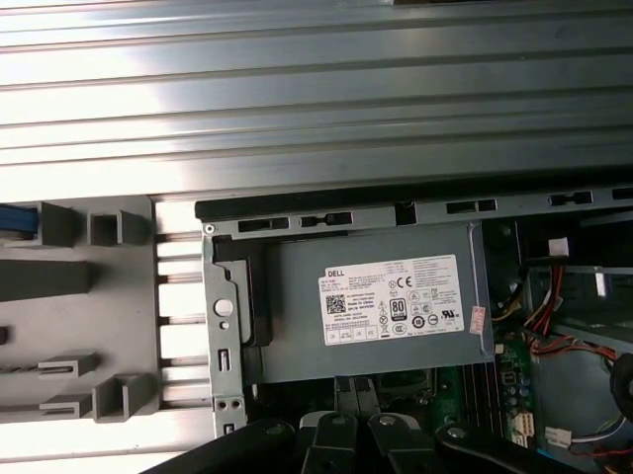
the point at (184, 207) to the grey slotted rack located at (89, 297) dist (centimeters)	12
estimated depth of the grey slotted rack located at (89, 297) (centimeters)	37
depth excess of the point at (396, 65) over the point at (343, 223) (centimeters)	17
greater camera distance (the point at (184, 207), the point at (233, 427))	point at (184, 207)
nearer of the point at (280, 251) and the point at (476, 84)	point at (280, 251)
